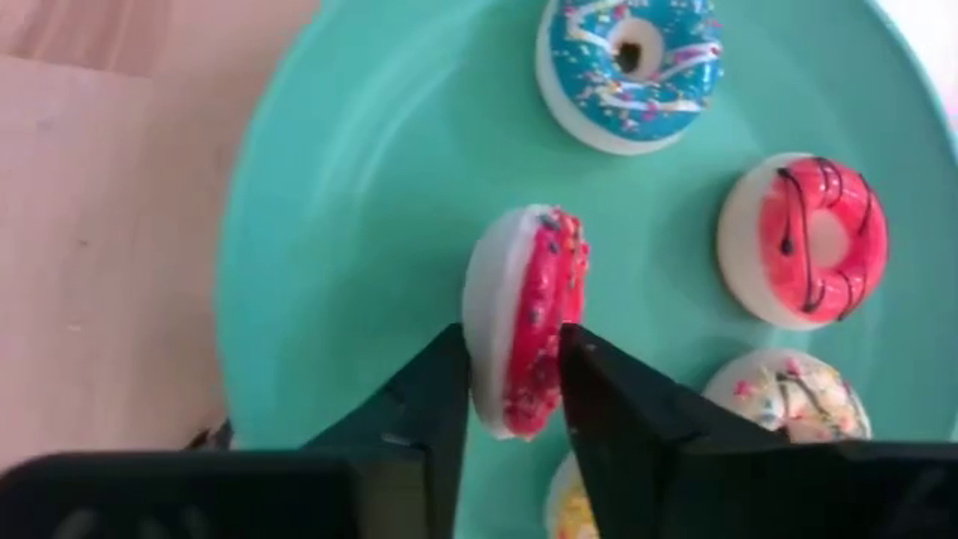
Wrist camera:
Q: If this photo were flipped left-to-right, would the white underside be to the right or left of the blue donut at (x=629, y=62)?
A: Right
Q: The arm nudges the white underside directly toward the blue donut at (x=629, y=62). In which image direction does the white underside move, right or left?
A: Right
